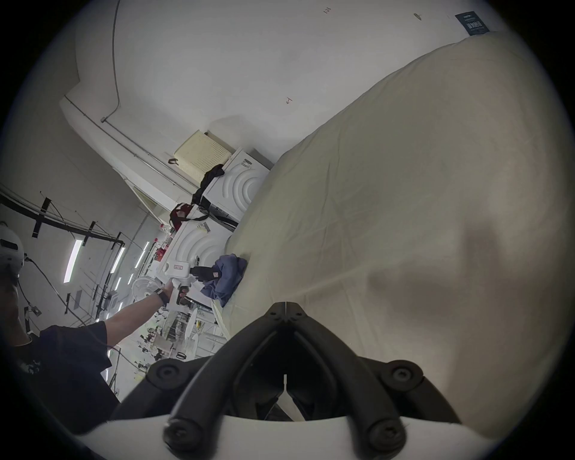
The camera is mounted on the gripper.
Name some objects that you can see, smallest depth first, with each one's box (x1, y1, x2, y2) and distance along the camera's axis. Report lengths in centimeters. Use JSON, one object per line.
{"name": "red bag", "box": [170, 203, 193, 231], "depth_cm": 101.9}
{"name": "white washing machine", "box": [156, 206, 232, 307], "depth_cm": 106.4}
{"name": "white washing machine", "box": [203, 149, 269, 223], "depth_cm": 123.8}

